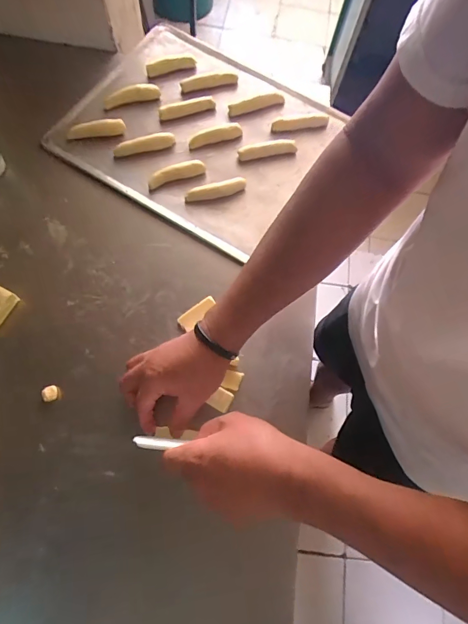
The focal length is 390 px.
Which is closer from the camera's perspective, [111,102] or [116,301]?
[116,301]

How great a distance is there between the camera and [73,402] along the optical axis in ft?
1.62

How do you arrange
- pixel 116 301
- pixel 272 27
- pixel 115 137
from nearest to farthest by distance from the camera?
1. pixel 116 301
2. pixel 115 137
3. pixel 272 27

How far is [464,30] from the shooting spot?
0.770 feet

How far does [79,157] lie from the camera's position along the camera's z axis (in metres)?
0.60

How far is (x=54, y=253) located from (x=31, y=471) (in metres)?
0.29

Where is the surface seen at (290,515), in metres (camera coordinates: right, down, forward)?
(0.048, 0.171, 0.326)

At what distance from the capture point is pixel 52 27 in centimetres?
87.9

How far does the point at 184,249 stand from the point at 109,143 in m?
0.22

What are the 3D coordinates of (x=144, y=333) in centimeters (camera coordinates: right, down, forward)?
(-12.1, 3.0, 52.4)

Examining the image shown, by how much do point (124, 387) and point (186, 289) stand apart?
166 mm

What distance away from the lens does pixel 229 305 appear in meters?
0.42

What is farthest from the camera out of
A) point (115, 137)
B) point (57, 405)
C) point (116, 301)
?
point (115, 137)

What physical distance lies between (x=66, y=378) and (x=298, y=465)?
327 mm

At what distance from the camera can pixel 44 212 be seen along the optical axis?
57.6cm

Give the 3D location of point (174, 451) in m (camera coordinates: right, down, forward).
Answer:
(-0.057, 0.133, 0.370)

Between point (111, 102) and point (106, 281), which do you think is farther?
point (111, 102)

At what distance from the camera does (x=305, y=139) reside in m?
0.63

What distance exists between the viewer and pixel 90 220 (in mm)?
572

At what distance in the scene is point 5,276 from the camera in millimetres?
538

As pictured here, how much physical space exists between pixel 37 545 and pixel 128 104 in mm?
637

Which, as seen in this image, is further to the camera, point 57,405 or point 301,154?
point 301,154

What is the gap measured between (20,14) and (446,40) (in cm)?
91.7
